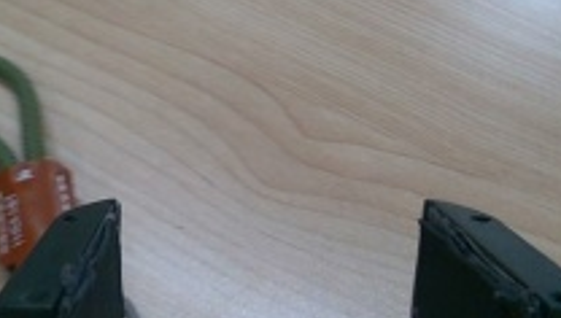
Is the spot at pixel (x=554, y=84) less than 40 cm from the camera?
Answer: Yes.
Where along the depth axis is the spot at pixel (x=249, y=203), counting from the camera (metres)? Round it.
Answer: 0.20
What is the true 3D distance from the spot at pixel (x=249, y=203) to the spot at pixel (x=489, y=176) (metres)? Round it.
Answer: 0.08
